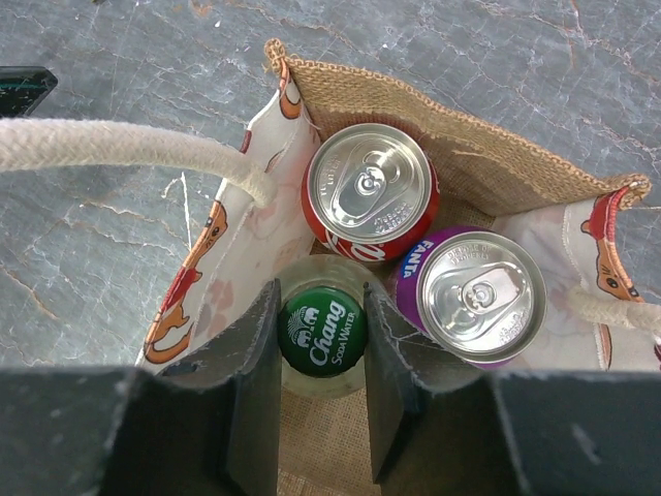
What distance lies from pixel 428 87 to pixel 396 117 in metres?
0.151

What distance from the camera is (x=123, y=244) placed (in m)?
0.306

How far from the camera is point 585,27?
0.930 feet

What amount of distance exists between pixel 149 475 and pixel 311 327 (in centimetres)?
7.1

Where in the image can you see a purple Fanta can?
(481,295)

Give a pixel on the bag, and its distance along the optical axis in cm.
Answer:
(413, 114), 15.6 cm

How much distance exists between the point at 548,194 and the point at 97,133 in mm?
157

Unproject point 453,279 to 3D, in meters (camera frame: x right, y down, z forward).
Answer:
(0.052, 0.013, 0.169)

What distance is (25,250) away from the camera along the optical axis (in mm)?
315

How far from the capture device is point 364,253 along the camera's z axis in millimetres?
181

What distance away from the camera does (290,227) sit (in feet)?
0.760

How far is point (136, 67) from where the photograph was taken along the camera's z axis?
319 mm

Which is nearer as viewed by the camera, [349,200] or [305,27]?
[349,200]

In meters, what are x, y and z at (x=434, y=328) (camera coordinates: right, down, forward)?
(0.043, 0.033, 0.167)

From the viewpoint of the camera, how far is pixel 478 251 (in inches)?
6.65

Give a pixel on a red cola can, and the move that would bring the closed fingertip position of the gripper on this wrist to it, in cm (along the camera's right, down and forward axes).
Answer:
(370,191), offset (1.9, -4.2, 2.5)

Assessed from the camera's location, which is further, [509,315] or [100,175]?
[100,175]

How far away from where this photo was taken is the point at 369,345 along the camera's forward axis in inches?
3.51

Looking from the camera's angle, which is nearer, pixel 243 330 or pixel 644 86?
pixel 243 330

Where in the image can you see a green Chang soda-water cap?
(322,331)

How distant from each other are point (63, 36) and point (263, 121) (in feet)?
0.975
